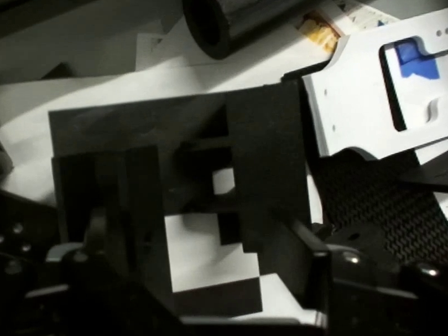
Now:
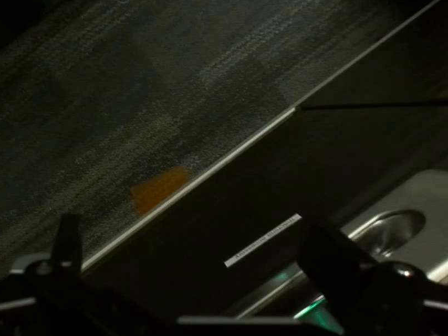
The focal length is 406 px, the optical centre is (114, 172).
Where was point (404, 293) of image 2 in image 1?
on the gripper
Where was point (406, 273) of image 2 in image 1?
on the gripper
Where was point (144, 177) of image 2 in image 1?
hidden
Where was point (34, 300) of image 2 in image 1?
on the gripper
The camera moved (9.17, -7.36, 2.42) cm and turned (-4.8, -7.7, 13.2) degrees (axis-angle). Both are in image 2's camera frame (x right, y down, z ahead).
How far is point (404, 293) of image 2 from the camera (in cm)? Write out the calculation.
Same point in image 1: it moves with the camera, so can't triangulate
Estimated depth ≈ 10.1 cm
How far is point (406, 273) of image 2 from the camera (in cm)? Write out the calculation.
Same point in image 1: it moves with the camera, so can't triangulate
Estimated depth ≈ 11.4 cm
